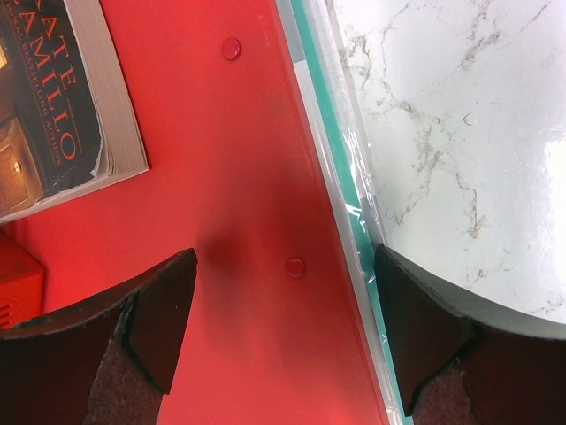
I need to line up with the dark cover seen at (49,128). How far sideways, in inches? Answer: It comes to 4.3 in to the left.
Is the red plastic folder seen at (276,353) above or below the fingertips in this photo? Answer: In the photo, the red plastic folder seen at (276,353) is below the fingertips.
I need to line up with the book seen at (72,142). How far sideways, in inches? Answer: It comes to 3.7 in to the left.
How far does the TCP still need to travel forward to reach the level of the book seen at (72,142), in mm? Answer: Looks like 42 mm.
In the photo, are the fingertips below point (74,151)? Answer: Yes.
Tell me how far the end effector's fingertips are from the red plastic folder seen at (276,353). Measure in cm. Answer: The red plastic folder seen at (276,353) is 4.6 cm away.
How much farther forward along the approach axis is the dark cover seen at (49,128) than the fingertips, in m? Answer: 0.051 m or so.
